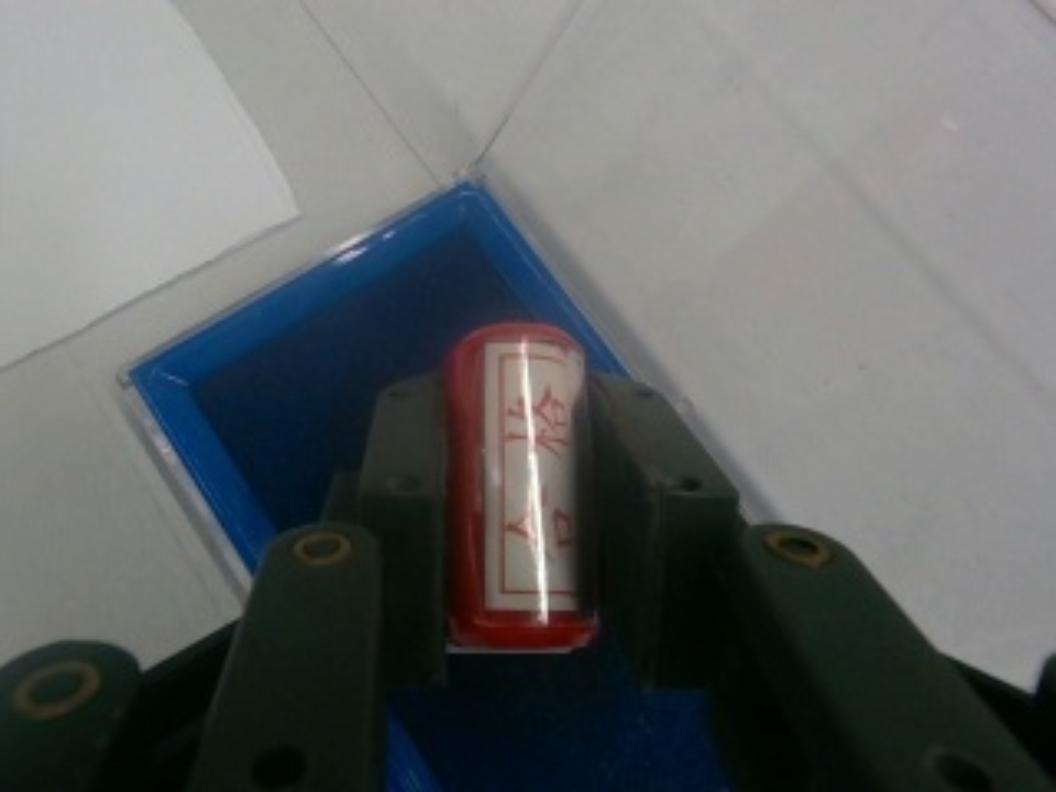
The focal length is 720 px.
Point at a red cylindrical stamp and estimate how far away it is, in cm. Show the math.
Position in the image: (513, 371)
Opposite edges: (515, 324), (523, 647)
Size in pixels = sqrt((523 - 515)^2 + (647 - 324)^2) = 323 px
Physical size: about 4.4 cm
Depth = focal length * physical size / size in pixels = 720 * 4.4 / 323 = 9.8 cm
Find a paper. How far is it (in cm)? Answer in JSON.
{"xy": [11, 160], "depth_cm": 16.2}
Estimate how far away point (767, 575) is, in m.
0.066
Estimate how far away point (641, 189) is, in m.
0.179
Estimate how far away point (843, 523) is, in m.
0.159
